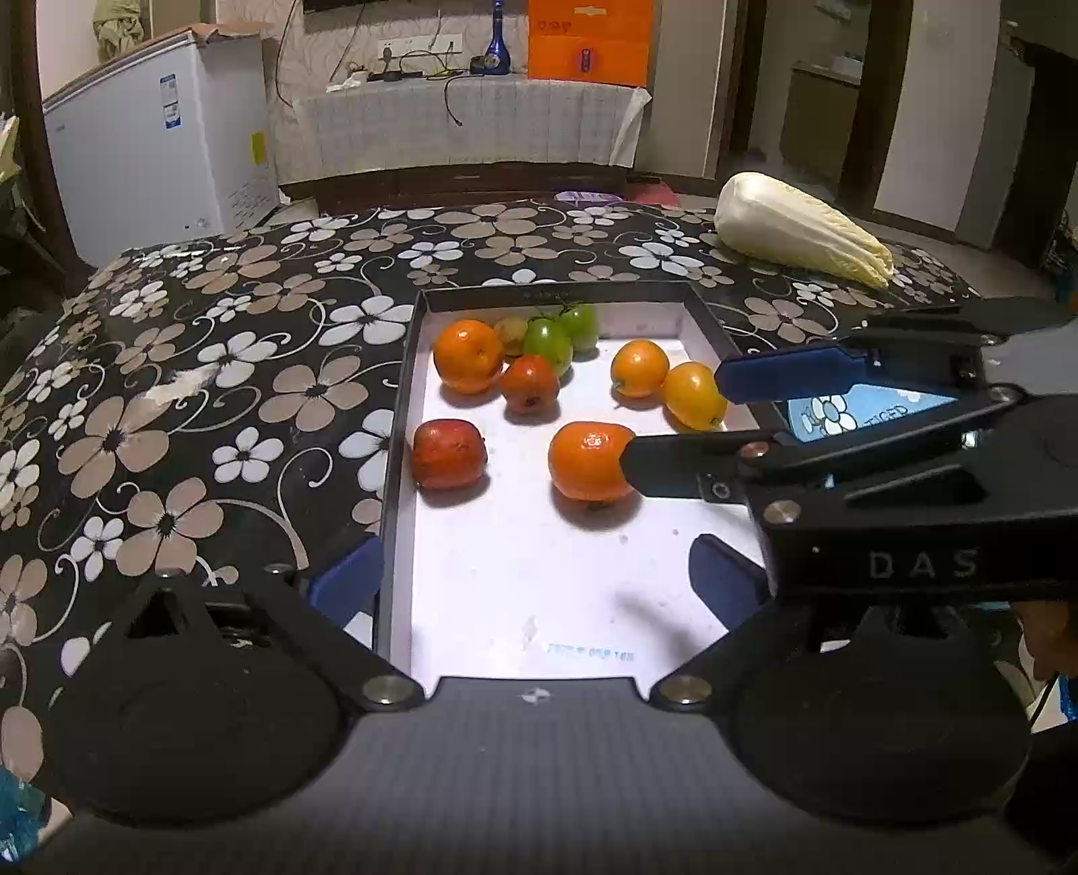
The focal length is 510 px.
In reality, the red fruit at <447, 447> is 3 centimetres wide.
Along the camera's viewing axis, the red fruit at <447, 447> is 21 centimetres out.
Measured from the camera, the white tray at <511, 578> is 20 centimetres away.
